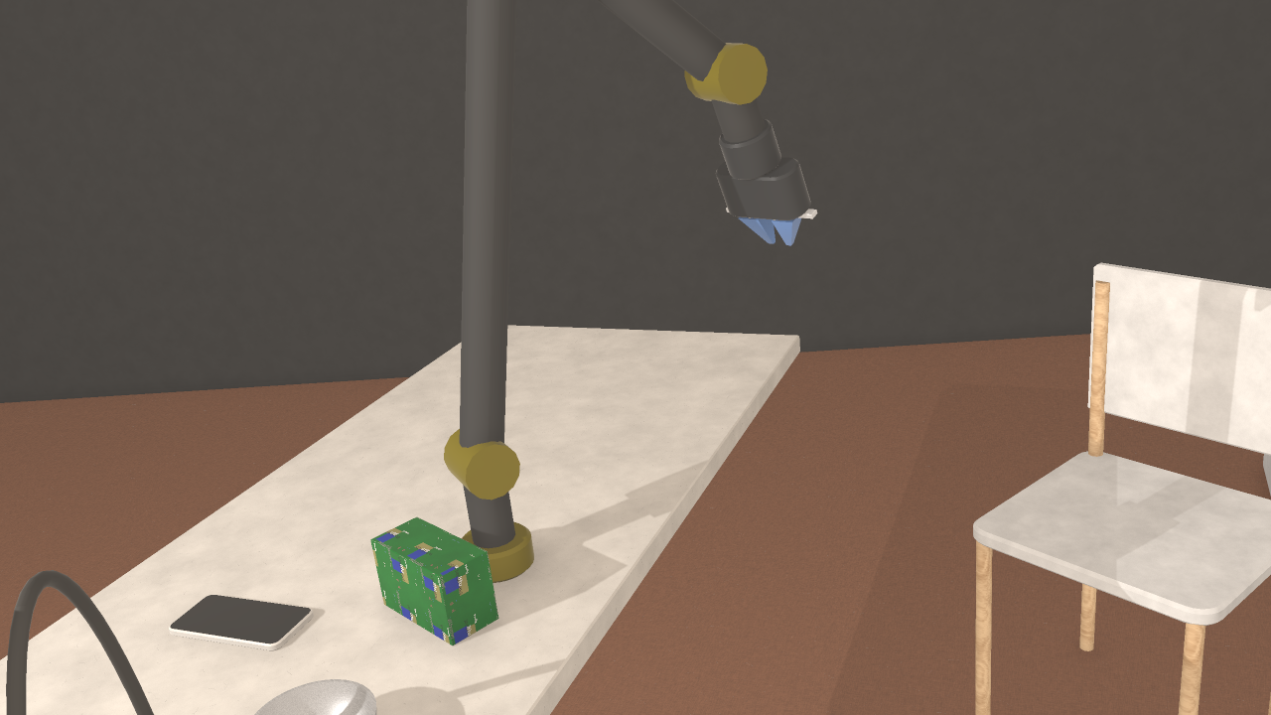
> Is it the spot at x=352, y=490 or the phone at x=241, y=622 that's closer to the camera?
The phone at x=241, y=622
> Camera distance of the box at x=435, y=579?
106.8 cm
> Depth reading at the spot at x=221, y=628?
114.7 cm
